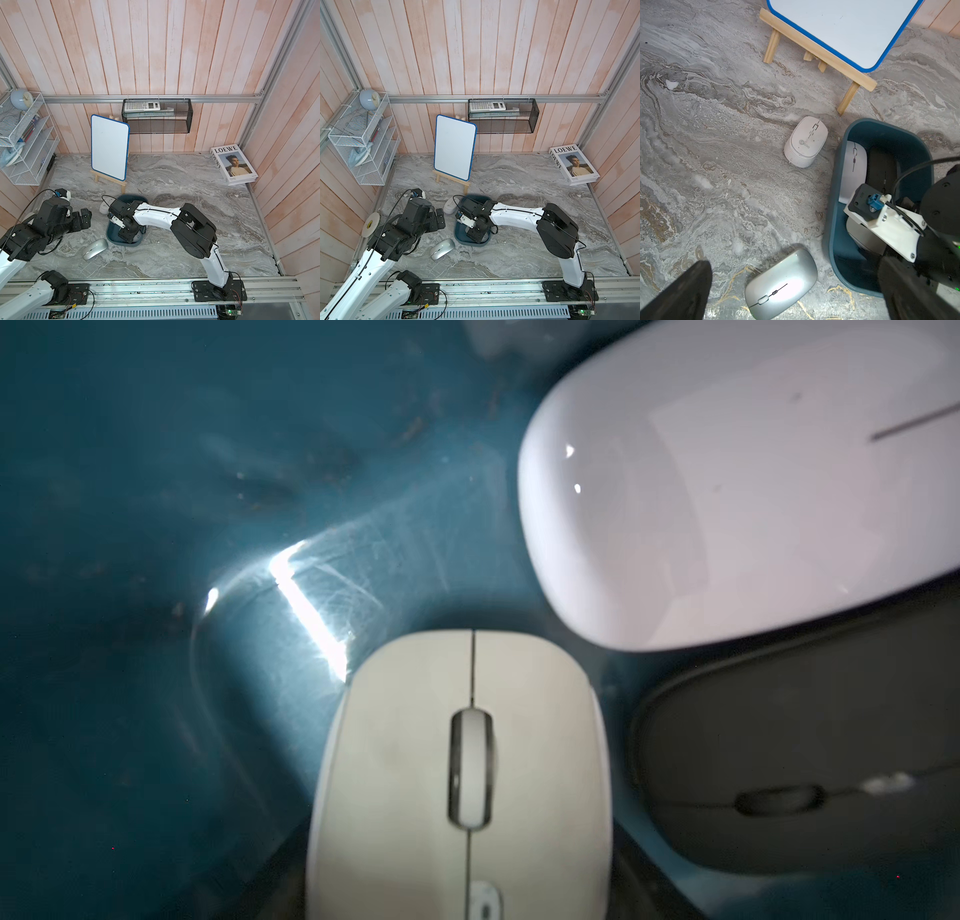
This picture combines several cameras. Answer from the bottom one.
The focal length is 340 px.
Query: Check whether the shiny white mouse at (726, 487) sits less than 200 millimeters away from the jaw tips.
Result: Yep
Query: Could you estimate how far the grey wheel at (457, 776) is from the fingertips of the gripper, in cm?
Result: 3.1
